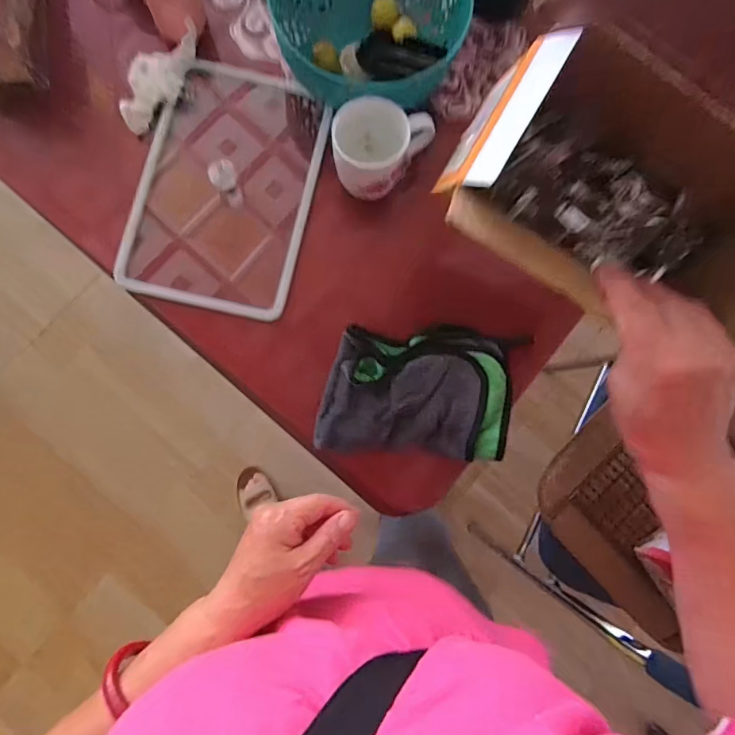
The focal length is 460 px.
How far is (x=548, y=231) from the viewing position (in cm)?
38.8

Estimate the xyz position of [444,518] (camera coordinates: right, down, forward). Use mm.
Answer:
(219, 432, 1302)

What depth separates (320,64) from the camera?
0.548 meters

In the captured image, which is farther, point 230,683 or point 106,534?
point 106,534

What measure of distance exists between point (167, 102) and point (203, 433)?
0.953 m

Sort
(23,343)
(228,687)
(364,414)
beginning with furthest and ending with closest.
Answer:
(23,343)
(364,414)
(228,687)

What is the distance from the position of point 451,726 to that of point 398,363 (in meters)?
0.331

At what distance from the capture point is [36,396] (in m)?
1.297

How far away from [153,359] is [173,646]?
110.8 cm

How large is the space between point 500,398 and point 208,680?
1.228 ft

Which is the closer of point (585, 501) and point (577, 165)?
point (577, 165)

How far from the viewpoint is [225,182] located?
517mm

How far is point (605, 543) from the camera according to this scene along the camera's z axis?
0.785m

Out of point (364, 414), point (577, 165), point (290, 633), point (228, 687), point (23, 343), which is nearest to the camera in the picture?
point (228, 687)

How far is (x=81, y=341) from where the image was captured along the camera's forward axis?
1.292 m

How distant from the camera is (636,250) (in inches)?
14.51

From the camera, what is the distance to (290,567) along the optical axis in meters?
0.324

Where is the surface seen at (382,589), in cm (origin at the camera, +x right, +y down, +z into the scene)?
(1.3, 19.8, 40.7)

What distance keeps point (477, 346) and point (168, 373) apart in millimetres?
1049

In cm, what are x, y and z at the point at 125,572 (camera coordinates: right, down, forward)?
(-67.8, 57.6, 128.0)

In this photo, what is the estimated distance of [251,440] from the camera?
1277 millimetres

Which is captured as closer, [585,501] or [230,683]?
[230,683]

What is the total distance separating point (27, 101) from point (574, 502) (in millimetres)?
1025
